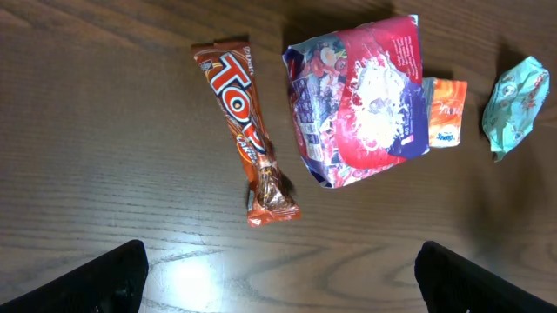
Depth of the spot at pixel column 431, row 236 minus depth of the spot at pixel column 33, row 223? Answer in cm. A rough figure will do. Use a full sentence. Taking the spot at pixel column 33, row 223 as the reference, the spot at pixel column 431, row 236 is farther away by 14 centimeters.
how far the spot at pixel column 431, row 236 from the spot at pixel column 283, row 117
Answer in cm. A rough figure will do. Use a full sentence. The distance from the spot at pixel column 431, row 236 to the spot at pixel column 283, row 117 is 26 centimeters.
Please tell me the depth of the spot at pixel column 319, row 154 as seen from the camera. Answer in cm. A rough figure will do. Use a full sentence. The spot at pixel column 319, row 154 is at a depth of 24 centimeters.
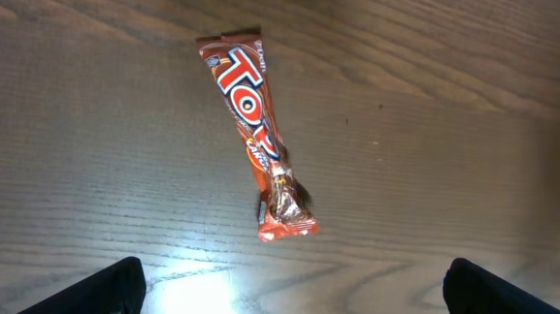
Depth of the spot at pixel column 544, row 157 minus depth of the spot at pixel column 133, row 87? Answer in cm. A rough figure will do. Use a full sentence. Taking the spot at pixel column 133, row 87 as the reference, the spot at pixel column 544, row 157 is farther away by 12 centimeters.
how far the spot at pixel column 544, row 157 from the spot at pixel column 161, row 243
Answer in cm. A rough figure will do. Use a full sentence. The distance from the spot at pixel column 544, row 157 to the spot at pixel column 161, row 243 is 44 centimeters.
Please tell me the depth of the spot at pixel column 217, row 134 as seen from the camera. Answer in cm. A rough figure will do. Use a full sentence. The spot at pixel column 217, row 134 is at a depth of 27 centimeters.
